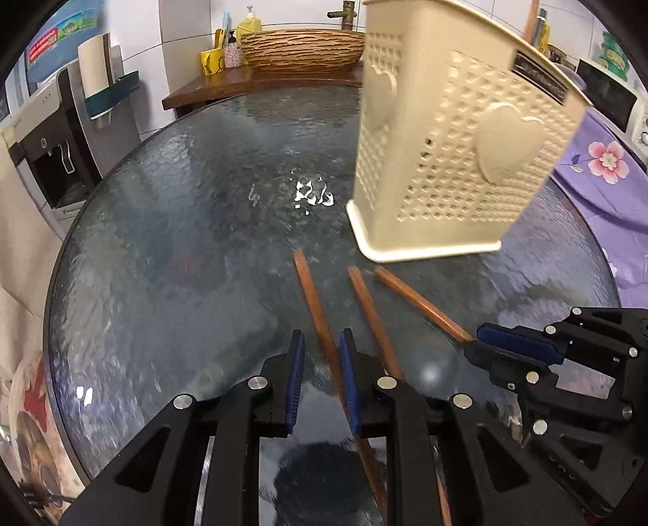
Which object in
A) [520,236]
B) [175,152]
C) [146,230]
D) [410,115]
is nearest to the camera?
[410,115]

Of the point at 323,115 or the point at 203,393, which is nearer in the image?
the point at 203,393

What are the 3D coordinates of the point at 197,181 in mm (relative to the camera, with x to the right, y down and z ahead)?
(-125, -91, 213)

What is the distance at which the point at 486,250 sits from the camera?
172 millimetres

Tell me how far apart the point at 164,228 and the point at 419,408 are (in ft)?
0.697

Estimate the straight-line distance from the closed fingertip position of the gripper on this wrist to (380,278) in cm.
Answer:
5.4

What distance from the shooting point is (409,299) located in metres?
0.148

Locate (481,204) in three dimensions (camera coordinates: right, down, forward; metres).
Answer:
(0.099, -0.043, 0.129)

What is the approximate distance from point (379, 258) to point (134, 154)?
0.372 meters

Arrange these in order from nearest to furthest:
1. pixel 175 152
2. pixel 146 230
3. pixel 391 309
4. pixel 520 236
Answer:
1. pixel 391 309
2. pixel 146 230
3. pixel 520 236
4. pixel 175 152

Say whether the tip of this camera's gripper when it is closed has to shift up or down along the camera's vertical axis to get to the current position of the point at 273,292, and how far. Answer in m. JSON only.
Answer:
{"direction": "up", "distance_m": 0.023}

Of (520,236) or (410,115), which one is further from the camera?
(520,236)

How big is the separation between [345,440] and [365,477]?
24 mm

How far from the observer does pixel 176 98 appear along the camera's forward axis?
18.45 inches

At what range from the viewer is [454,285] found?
15.8 cm

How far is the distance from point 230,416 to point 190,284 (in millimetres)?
110

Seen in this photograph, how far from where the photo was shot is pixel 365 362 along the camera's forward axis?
3.64 inches

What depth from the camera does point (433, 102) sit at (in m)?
0.072

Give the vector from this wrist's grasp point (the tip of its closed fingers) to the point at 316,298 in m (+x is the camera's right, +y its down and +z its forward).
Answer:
(-0.004, -0.019, 0.017)

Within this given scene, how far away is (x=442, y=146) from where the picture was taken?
91mm

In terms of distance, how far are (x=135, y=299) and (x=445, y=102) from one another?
0.211 metres

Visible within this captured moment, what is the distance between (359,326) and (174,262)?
13.6cm

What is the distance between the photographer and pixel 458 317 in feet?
0.473

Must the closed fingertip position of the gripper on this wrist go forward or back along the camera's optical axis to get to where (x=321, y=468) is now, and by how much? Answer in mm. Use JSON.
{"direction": "back", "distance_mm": 36}

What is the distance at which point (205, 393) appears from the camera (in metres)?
0.111

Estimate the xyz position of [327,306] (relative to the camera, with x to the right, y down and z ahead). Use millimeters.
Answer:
(2, 20, 146)

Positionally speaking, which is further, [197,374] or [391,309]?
[391,309]
